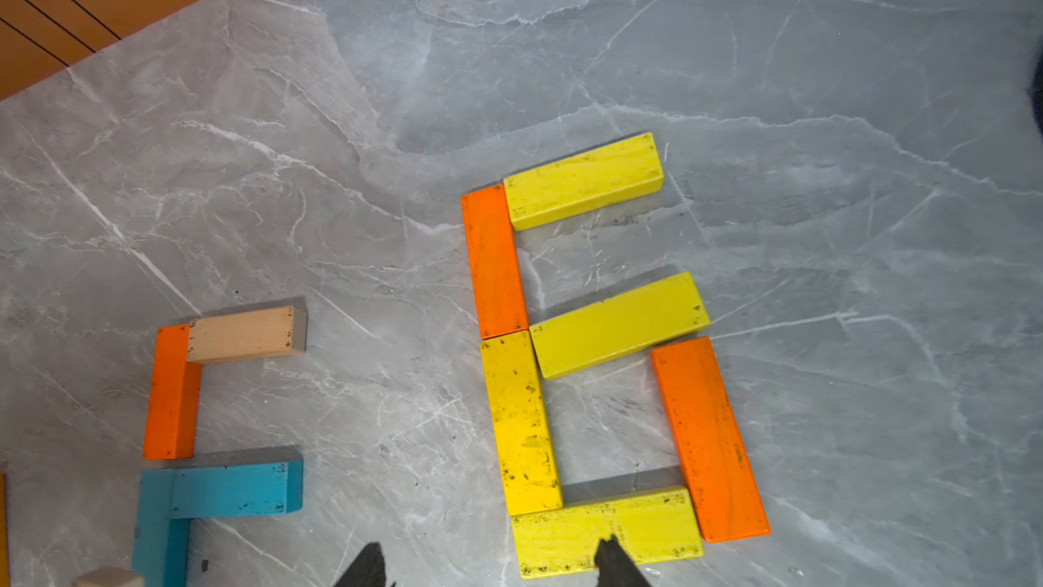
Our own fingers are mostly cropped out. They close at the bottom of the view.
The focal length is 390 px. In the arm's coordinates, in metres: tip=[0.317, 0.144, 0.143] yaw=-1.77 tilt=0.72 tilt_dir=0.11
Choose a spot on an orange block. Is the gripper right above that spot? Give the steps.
Orange block: at (172, 393)
Spot straight below the gripper: (552, 496)
Gap right in the image ~ -0.267 m
Gap up in the image ~ 0.054 m
Image right, in the arm's axes = (cos(yaw), sin(yaw)) = (cos(-1.77), sin(-1.77)) = (-0.198, -0.980)
Image up, in the arm's axes = (-sin(yaw), cos(yaw)) = (0.980, -0.198)
Move = gap right * image right + gap up * image up = -0.267 * (-0.198, -0.980) + 0.054 * (0.980, -0.198) = (0.106, 0.251) m
Target = tip + move = (0.317, 0.144) + (0.106, 0.251) = (0.423, 0.395) m
Length of the move = sqrt(0.106**2 + 0.251**2) = 0.272 m
Lined up (within 0.02 m)? 0.272 >= 0.02, so no
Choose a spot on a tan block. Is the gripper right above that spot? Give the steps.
Tan block: at (244, 333)
Spot straight below the gripper: (552, 496)
Gap right in the image ~ -0.210 m
Gap up in the image ~ 0.091 m
Image right, in the arm's axes = (cos(yaw), sin(yaw)) = (cos(-1.77), sin(-1.77)) = (-0.198, -0.980)
Image up, in the arm's axes = (-sin(yaw), cos(yaw)) = (0.980, -0.198)
Move = gap right * image right + gap up * image up = -0.210 * (-0.198, -0.980) + 0.091 * (0.980, -0.198) = (0.131, 0.188) m
Target = tip + move = (0.317, 0.144) + (0.131, 0.188) = (0.448, 0.332) m
Length of the move = sqrt(0.131**2 + 0.188**2) = 0.229 m
Lined up (within 0.02 m)? 0.229 >= 0.02, so no
